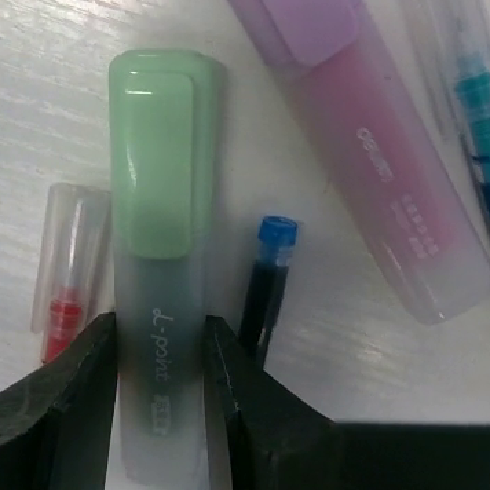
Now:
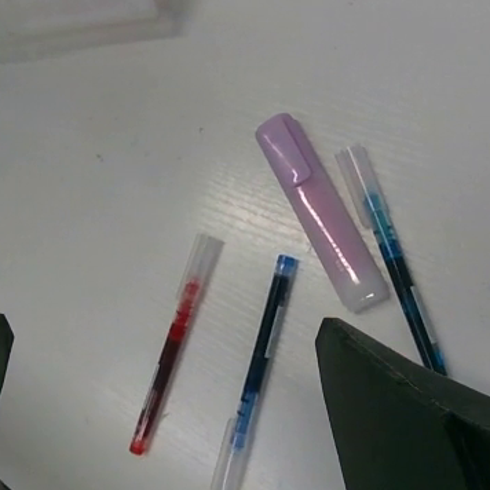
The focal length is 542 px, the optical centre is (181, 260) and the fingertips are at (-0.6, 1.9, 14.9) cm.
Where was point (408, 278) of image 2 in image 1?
out of view
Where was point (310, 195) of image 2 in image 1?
[348, 89]
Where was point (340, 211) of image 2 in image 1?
[410, 121]
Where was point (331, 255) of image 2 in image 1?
[385, 219]
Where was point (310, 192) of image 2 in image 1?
[347, 81]
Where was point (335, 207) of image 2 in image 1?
[399, 113]
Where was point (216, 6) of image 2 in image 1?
out of view
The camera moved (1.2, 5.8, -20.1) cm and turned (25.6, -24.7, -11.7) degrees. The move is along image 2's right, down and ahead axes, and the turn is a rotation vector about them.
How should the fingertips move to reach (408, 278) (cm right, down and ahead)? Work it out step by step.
Match in image 1: out of view, so can't triangulate
Depth by eye: about 27.0 cm
Right of the camera = (x - centre x) * depth / focal length = (408 - 181) * 27.0 / 542 = 11.3 cm
Down from the camera = (y - centre y) * depth / focal length = (278 - 260) * 27.0 / 542 = 0.9 cm
From the fingertips = (right, down, depth) - fingertips = (11.3, 0.9, 27.0) - (-0.6, 1.9, 14.9) = (11.9, -1.0, 12.1) cm
Is that point where the fingertips would close? no
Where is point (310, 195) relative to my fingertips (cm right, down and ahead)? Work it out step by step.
Match in image 1: (348, 89)
Lens distortion: small
Without the rotation = (348, 89) rotated by (-25.6, 24.7, 11.7) degrees = (672, 403)
Parallax in x = 672 - 310 = 362 px
Pixels from centre = 672 - 181 = 491 px
Depth = (focal length * move right - pixels from centre * move ahead) / parallax = (542 * 1.2 - 491 * (-20.1)) / 362 = (650.4 - (-9869.1)) / 362 = 10519.5 / 362 = 29.1 cm
Right of the camera = (x - centre x) * depth / focal length = (310 - 181) * 29.1 / 542 = 6.9 cm
Down from the camera = (y - centre y) * depth / focal length = (195 - 260) * 29.1 / 542 = -3.5 cm
From the fingertips = (right, down, depth) - fingertips = (6.9, -3.5, 29.1) - (-0.6, 1.9, 14.9) = (7.5, -5.4, 14.2) cm
Is that point where the fingertips would close? no
